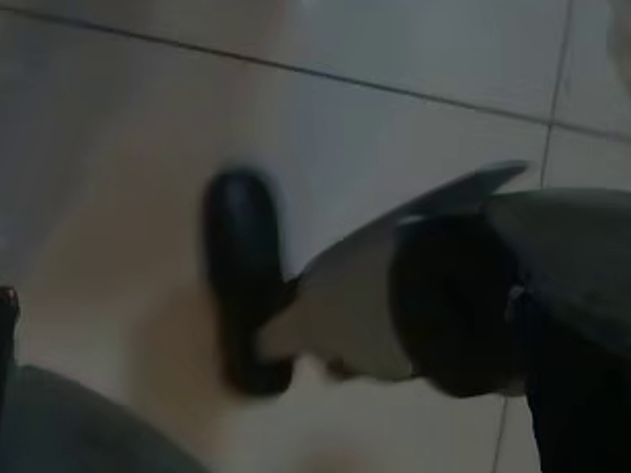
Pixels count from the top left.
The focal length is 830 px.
(1) Under 1000 mm from the camera, point (223, 182)? Write 1 for yes and 0 for no.
Solution: 1
(2) Give me the range from the camera to point (243, 157).
Solution: Roughly 693 mm
(3) What distance separates point (212, 70) from the camera?
Solution: Roughly 674 mm
(4) Given point (196, 31) and point (621, 443), return the one farther from the camera.
Solution: Point (196, 31)
(5) Between point (555, 344) and point (196, 31), how far is it?
Solution: Roughly 606 mm
